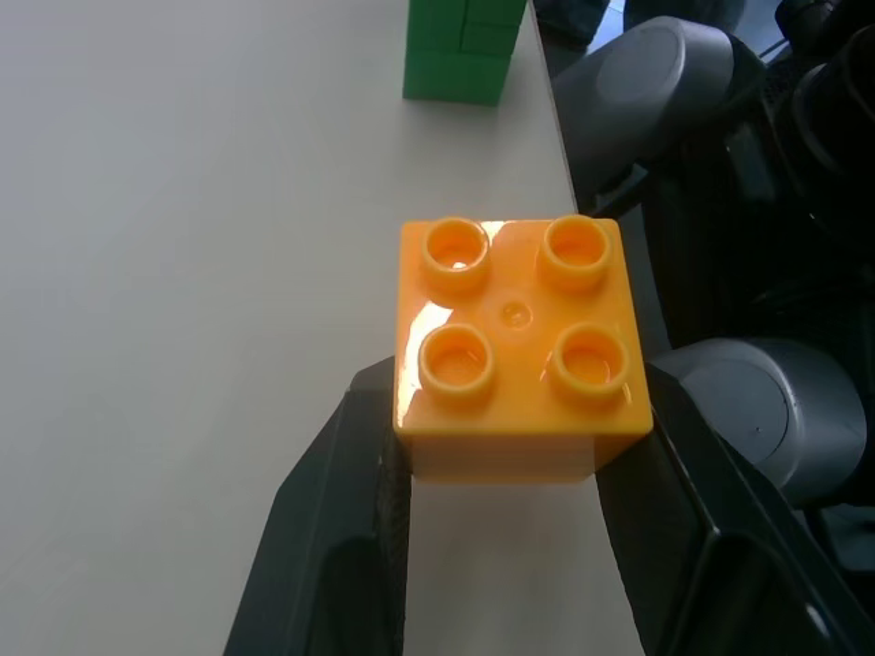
1. Grasp planning: width of the yellow cube near [521, 342]? Reply in plain English.
Somewhere near 34 mm.
2. Guess how far the yellow cube near [521, 342] is from the lens. Reply in plain English.
I'd estimate 74 mm.
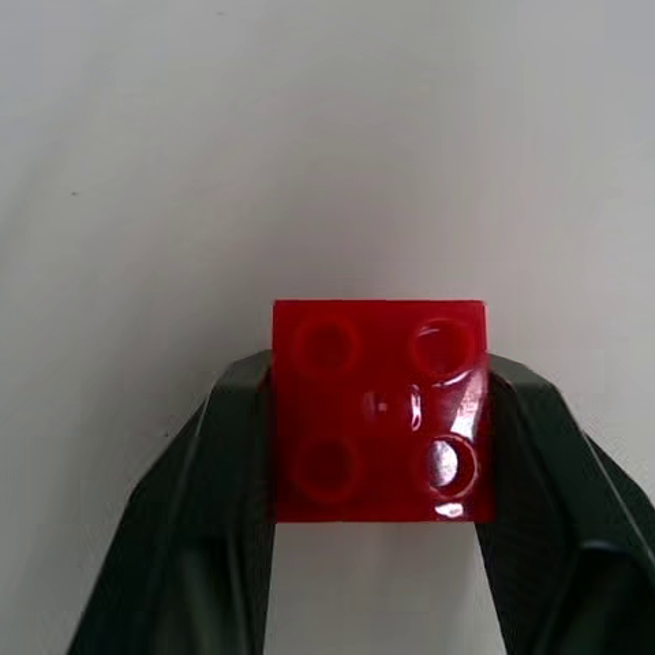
3. Grasp planning: width of the red cube near [378, 408]? Reply in plain English.
Somewhere near 31 mm.
4. Guess how far the red cube near [378, 408] is from the lens. Reply in plain English.
I'd estimate 77 mm.
